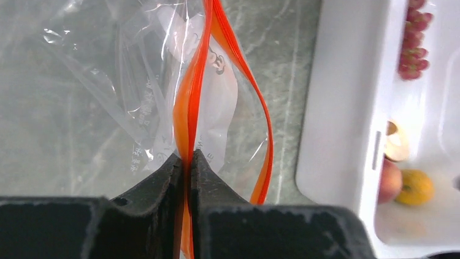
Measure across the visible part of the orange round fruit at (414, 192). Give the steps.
True size ≈ 6.0 cm
Endpoints: (412, 205), (420, 170)
Apparent size = √((420 - 412)² + (205 - 170)²) = 36 px
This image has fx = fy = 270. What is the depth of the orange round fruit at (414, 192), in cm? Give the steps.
Depth = focal length · true size / apparent size = 270 · 6.0 / 36 = 45.0 cm
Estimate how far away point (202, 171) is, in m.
0.104
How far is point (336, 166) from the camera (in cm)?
29.0
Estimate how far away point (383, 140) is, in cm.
25.5
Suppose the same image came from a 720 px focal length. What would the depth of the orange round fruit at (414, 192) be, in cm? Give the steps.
Depth = focal length · true size / apparent size = 720 · 6.0 / 36 = 120.0 cm
